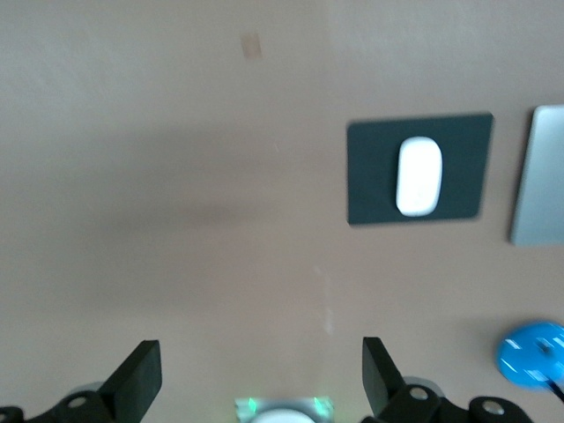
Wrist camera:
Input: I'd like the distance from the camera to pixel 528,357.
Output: approximately 604 millimetres
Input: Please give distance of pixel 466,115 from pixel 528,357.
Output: approximately 451 millimetres
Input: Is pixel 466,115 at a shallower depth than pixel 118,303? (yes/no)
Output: yes
